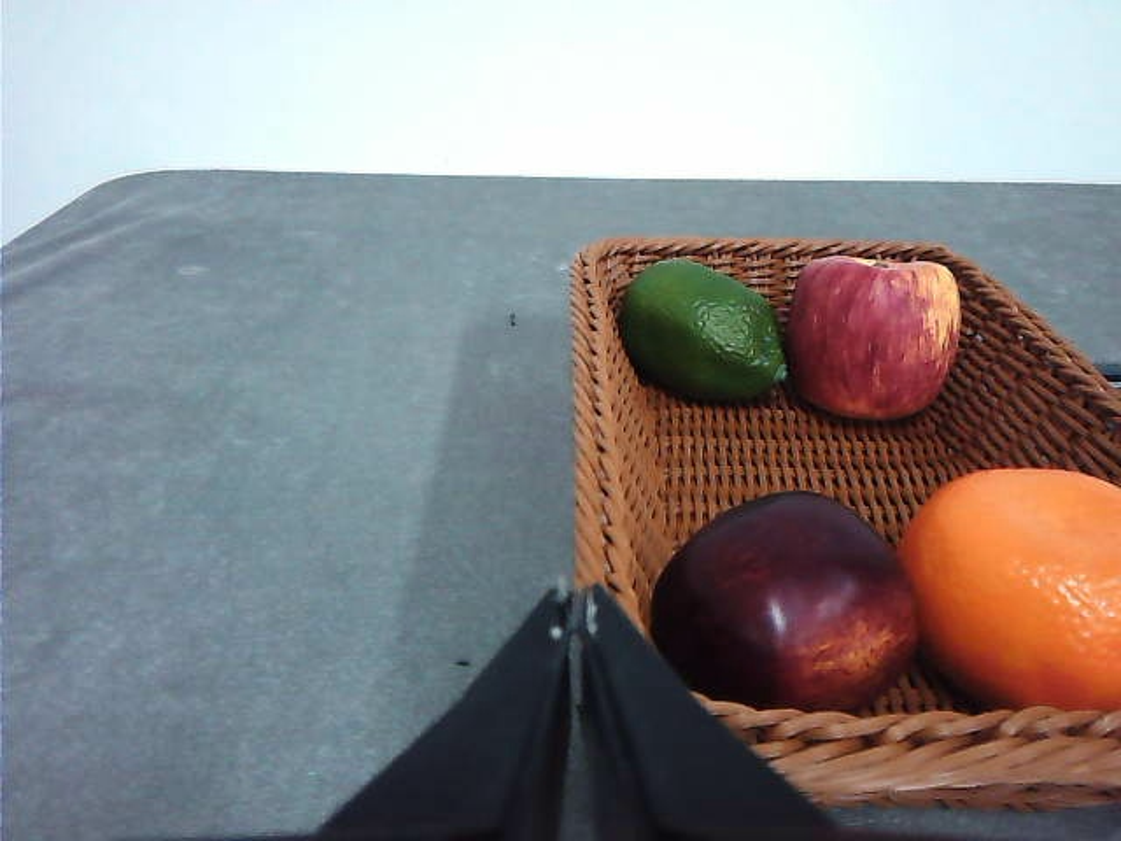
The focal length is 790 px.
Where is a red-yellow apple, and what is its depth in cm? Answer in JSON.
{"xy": [873, 335], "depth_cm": 32.5}
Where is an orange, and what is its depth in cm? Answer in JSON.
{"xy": [1018, 582], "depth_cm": 20.6}
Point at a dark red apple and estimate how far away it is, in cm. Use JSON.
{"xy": [785, 601], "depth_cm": 19.6}
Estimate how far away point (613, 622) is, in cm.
11.1
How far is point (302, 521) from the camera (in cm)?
31.4
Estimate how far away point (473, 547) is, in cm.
30.5
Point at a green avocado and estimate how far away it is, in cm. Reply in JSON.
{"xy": [701, 328], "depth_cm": 34.6}
